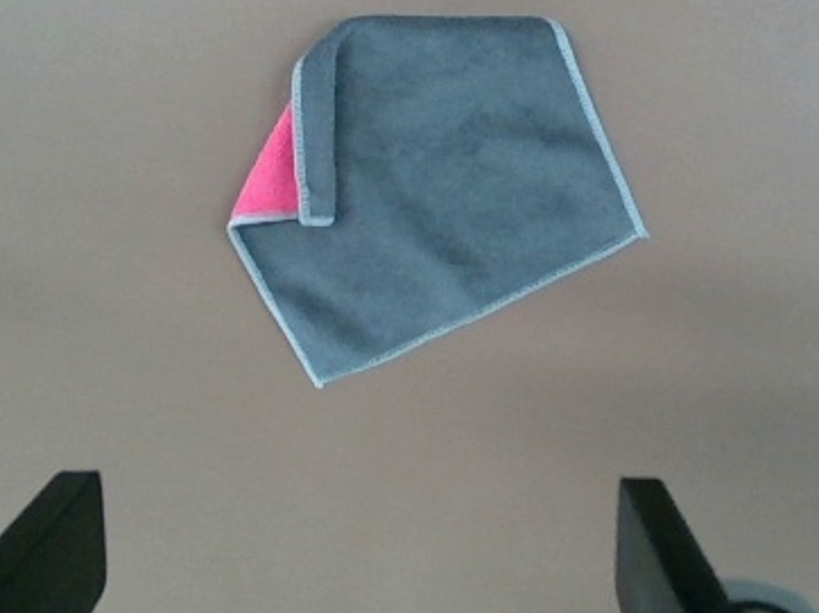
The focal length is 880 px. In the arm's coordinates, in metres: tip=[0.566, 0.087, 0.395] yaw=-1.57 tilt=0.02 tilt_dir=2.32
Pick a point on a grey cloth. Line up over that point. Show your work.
Grey cloth: pixel (458, 175)
Where the gripper would land: (413, 190)
Error right in the picture ≈ 0.028 m
Error up in the picture ≈ 0.009 m
Picture right, in the arm's axes = (cos(yaw), sin(yaw)) = (cos(-1.57), sin(-1.57)) = (0.001, -1.000)
Picture up, in the arm's axes = (-sin(yaw), cos(yaw)) = (1.000, 0.001)
Move = error right × picture right + error up × picture up = 0.028 × (0.001, -1.000) + 0.009 × (1.000, 0.001) = (0.009, -0.028) m
Goal = tip + move = (0.566, 0.087) + (0.009, -0.028) = (0.575, 0.059) m
Distance to move = √(0.009² + (-0.028)²) = 0.029 m
Lined up before the move (within 0.02 m)? 0.029 ≥ 0.02, so no
